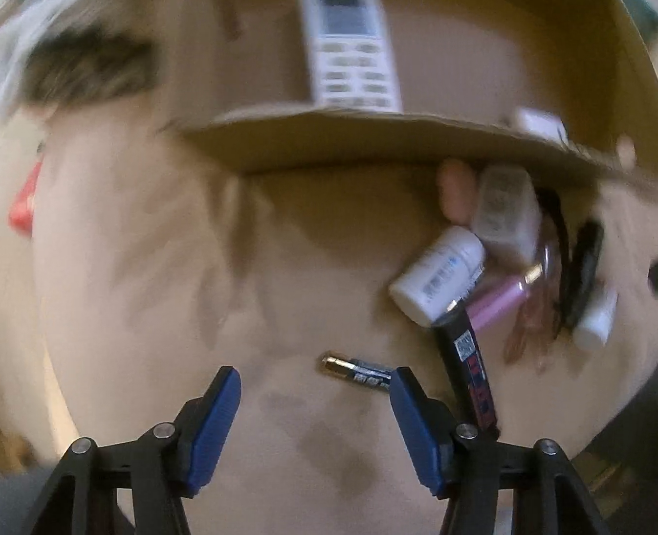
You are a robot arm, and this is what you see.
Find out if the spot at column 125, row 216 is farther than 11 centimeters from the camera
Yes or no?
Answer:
Yes.
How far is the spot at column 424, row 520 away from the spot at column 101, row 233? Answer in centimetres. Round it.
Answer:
26 centimeters.
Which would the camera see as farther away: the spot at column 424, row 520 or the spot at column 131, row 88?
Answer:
The spot at column 131, row 88.
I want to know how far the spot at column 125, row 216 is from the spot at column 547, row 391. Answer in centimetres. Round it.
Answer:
27 centimeters.
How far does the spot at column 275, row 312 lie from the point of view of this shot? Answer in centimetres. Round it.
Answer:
14 centimeters.
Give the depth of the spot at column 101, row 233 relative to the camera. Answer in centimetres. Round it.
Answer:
14 centimeters.
